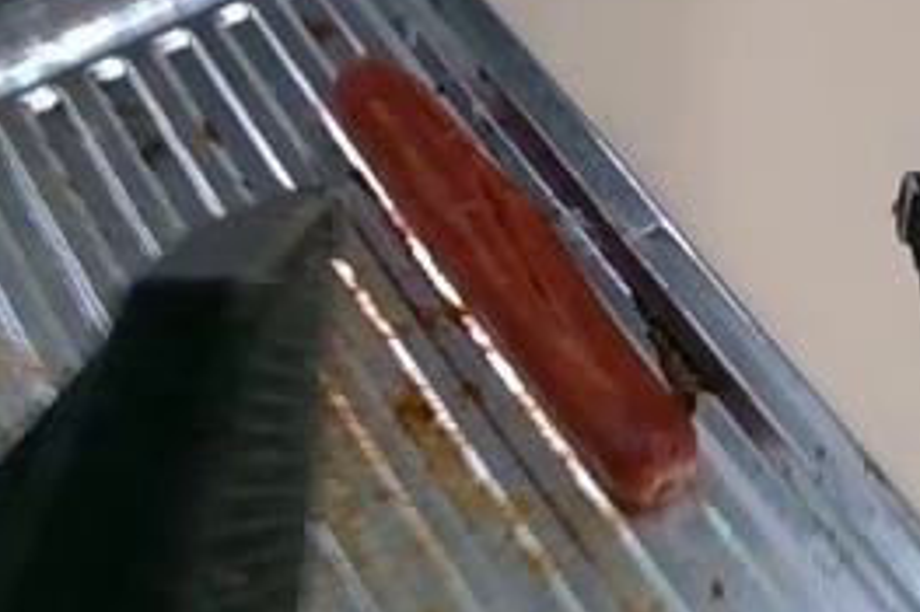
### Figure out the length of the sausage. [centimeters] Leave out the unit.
8.9

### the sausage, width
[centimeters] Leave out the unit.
1.9

